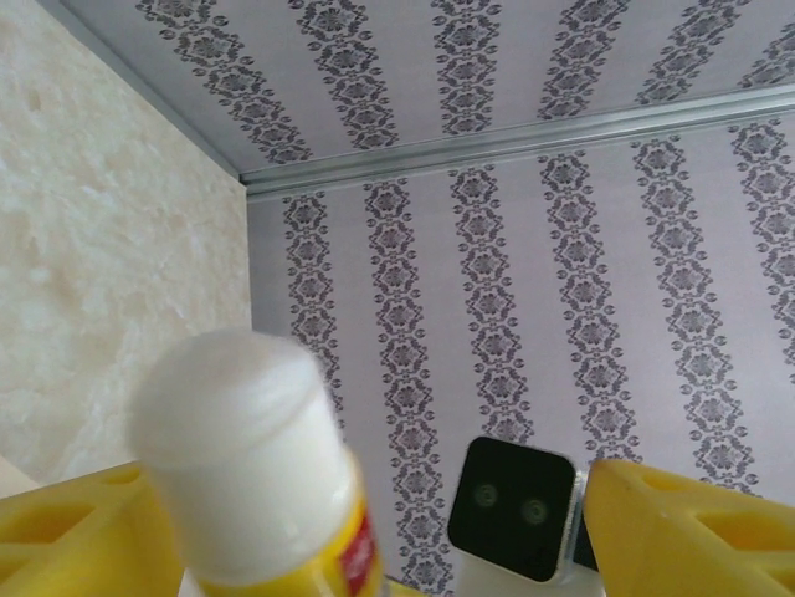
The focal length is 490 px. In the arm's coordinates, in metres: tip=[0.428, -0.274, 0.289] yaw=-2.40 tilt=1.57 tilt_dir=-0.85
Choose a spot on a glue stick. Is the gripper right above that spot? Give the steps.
Glue stick: at (232, 434)
Spot straight below the gripper: left of the picture
Error right in the picture ≈ -0.040 m (measured in the arm's xy plane; from this camera angle, the point appears right of the landing spot)
Error up in the picture ≈ -0.029 m
Picture right, in the arm's axes = (cos(yaw), sin(yaw)) = (cos(-2.40), sin(-2.40)) = (-0.737, -0.675)
Picture up, in the arm's axes = (-sin(yaw), cos(yaw)) = (0.675, -0.737)
Move = error right × picture right + error up × picture up = -0.040 × (-0.737, -0.675) + (-0.029) × (0.675, -0.737) = (0.010, 0.048) m
Goal = tip + move = (0.428, -0.274) + (0.010, 0.048) = (0.438, -0.226) m
Distance to move = √(0.010² + 0.048²) = 0.049 m
Lined up (within 0.02 m)? 0.049 ≥ 0.02, so no
